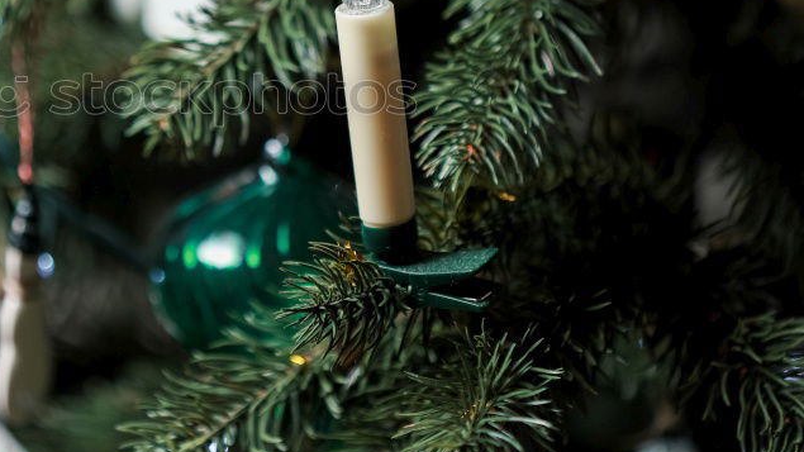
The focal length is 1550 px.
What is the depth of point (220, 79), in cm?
55.4
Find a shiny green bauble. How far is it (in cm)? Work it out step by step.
Location: (241, 242)
Opposite edges: (162, 318), (317, 171)
Size in the image = sqrt((317 - 162)^2 + (318 - 171)^2) = 214 px
Actual size ≈ 8.1 cm
Depth = focal length * actual size / size in the image = 1550 * 8.1 / 214 = 58.7 cm
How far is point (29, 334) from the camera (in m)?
0.645
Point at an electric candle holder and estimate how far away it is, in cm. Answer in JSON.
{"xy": [391, 143], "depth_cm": 48.3}
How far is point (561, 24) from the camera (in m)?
0.532
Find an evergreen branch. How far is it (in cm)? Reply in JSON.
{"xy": [258, 8], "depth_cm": 56.5}
